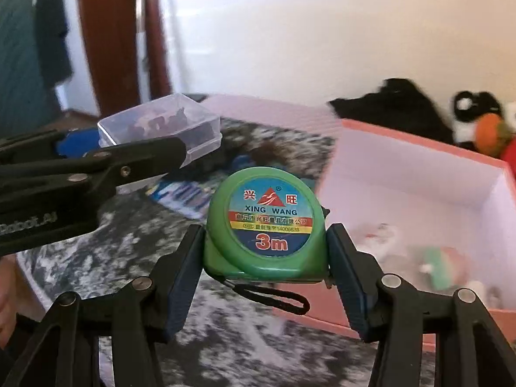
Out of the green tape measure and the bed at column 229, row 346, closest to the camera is the green tape measure.
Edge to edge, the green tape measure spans 47 millimeters.
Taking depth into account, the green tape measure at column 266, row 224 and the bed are 261 millimeters apart.
